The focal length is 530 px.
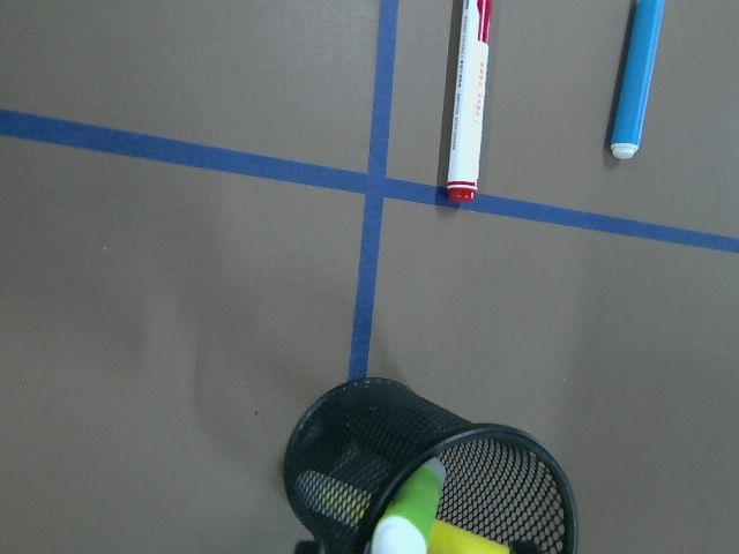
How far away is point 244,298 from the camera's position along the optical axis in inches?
9.52

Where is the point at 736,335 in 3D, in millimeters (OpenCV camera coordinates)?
(262, 43, 380)

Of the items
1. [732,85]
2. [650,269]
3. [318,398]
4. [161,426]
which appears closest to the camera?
[161,426]

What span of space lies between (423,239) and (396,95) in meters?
0.074

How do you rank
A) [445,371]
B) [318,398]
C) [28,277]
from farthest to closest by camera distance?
1. [445,371]
2. [318,398]
3. [28,277]

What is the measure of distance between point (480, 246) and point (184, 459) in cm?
18.2

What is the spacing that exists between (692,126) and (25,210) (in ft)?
1.265

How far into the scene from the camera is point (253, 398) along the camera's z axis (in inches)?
9.66

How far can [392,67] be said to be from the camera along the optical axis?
0.874 ft

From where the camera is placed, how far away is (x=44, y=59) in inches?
8.18

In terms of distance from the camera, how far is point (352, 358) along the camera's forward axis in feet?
0.866

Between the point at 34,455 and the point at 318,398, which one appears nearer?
the point at 34,455

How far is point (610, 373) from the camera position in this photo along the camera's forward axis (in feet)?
1.091

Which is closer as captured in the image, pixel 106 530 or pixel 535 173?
pixel 106 530

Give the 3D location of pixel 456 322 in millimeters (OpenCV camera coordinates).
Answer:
(47, 26, 287)

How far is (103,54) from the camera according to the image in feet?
0.708

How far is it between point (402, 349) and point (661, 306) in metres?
0.190

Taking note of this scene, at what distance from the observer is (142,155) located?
22.3 cm

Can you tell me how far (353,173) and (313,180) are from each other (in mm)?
21

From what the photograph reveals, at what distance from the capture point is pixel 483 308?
293mm

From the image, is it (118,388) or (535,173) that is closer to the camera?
(118,388)

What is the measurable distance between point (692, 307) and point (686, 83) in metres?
0.149

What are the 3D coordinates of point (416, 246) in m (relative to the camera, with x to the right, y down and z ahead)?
(0.024, -0.015, 0.276)
